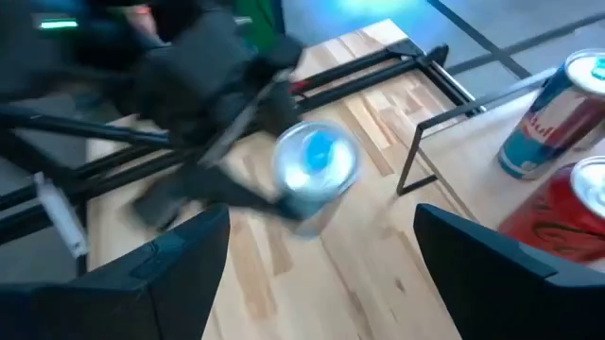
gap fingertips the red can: 8.3 in
